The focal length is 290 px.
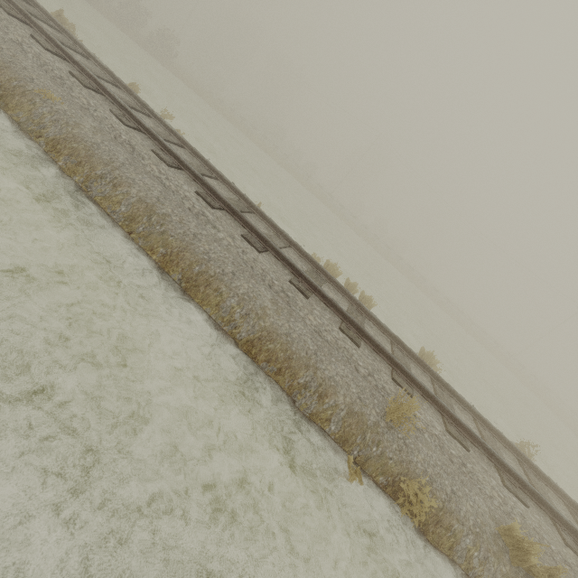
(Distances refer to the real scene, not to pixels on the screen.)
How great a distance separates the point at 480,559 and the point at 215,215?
7.22 m

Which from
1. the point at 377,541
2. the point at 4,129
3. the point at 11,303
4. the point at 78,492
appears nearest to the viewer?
the point at 78,492

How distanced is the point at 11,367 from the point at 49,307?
94cm

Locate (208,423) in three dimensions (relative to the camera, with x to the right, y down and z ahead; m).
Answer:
(-1.10, 1.82, 3.93)

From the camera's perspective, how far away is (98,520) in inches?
99.8

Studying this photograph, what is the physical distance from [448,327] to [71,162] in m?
30.7

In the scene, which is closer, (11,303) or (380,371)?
(11,303)

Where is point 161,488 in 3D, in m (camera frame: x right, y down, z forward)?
(-1.33, 2.08, 3.02)

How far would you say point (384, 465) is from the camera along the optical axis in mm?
4363

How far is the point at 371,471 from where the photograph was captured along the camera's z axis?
4344mm

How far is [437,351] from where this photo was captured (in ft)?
56.5

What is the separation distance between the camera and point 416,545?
164 inches

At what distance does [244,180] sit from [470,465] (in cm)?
1676

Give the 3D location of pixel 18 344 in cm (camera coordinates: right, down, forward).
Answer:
(-293, 60, 313)

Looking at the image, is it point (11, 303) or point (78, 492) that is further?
point (11, 303)

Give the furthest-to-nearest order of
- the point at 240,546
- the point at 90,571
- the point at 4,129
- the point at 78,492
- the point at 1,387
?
the point at 4,129 → the point at 240,546 → the point at 1,387 → the point at 78,492 → the point at 90,571

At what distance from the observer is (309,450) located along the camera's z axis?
4.30m

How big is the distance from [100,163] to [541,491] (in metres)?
11.3

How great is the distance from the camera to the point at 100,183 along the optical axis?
16.5ft

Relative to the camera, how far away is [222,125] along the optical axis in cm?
2869

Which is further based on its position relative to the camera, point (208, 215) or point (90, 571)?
point (208, 215)

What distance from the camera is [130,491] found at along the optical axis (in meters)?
2.83
